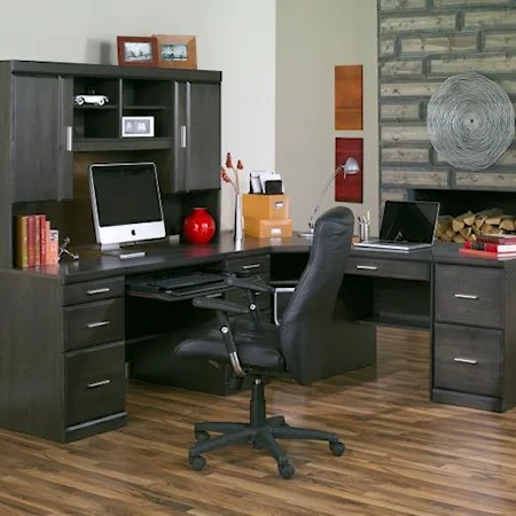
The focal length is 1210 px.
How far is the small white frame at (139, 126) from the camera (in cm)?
541.4
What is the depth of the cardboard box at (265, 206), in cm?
605.9
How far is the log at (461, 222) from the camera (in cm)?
714.8
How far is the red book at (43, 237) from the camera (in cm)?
490.2
